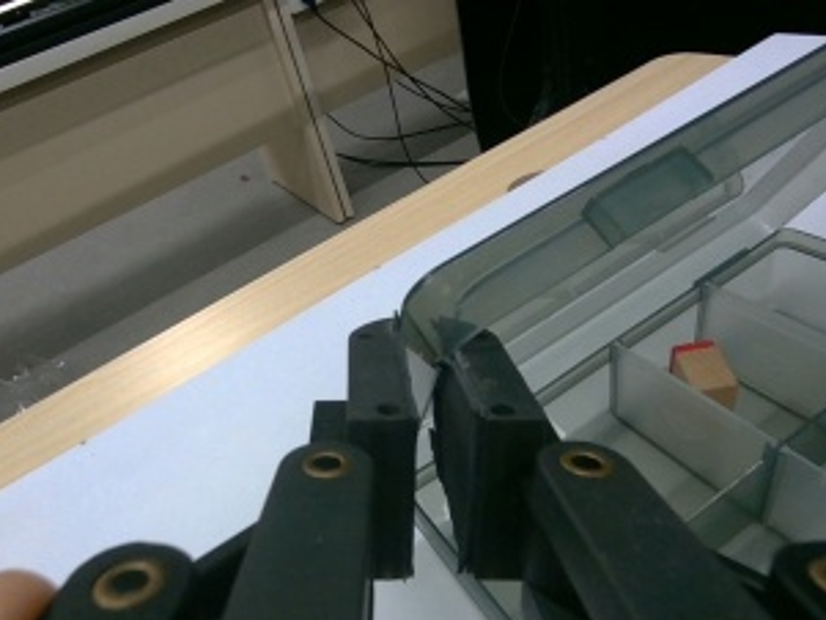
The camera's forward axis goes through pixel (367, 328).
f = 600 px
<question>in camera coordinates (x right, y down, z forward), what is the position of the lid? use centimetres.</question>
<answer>(5.7, -2.8, 11.2)</answer>
